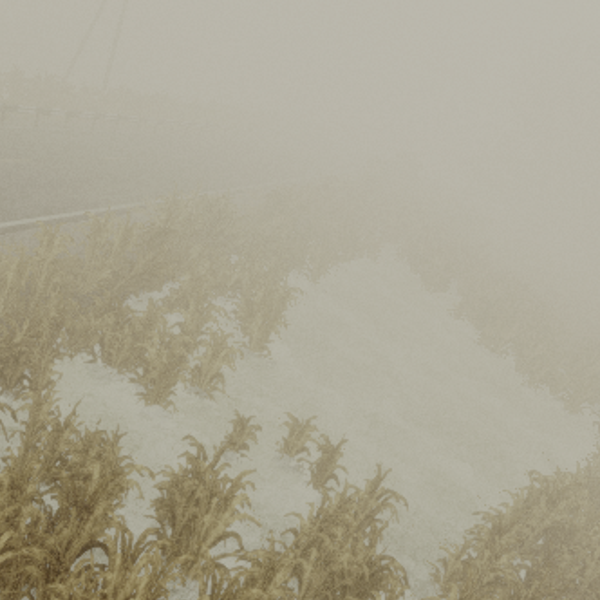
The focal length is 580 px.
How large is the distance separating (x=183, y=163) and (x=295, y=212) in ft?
22.2

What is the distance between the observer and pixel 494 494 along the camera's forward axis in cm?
1413

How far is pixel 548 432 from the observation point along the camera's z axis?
18858 mm

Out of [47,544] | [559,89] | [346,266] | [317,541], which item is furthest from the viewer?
[559,89]

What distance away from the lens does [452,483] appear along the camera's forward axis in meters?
13.8

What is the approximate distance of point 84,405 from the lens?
10535mm

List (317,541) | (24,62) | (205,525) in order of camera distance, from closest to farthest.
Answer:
1. (205,525)
2. (317,541)
3. (24,62)

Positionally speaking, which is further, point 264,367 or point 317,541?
point 264,367

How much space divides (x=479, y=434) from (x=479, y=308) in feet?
27.7

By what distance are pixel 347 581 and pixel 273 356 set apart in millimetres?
8609

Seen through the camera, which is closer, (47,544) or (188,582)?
(47,544)

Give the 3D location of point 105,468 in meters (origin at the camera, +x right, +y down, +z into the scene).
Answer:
(-2.42, 2.09, 6.89)

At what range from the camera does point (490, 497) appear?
45.6 feet

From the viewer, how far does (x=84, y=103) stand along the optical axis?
109 ft

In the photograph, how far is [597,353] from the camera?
2153 centimetres

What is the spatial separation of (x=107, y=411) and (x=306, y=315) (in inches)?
385

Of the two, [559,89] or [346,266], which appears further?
[559,89]

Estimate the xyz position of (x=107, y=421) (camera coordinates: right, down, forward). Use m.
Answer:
(-3.61, 2.28, 10.39)

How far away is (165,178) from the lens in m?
24.1
